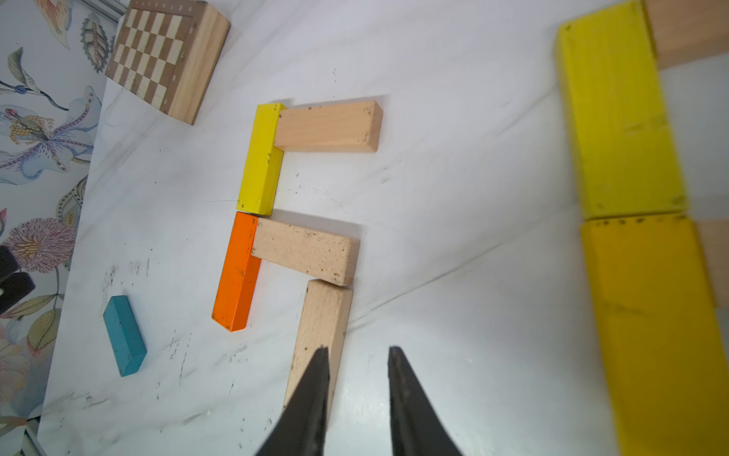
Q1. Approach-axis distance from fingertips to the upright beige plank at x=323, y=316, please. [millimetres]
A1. 57 millimetres.

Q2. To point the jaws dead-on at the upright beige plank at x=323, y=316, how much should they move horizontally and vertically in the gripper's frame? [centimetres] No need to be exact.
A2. Left: 2 centimetres, down: 4 centimetres.

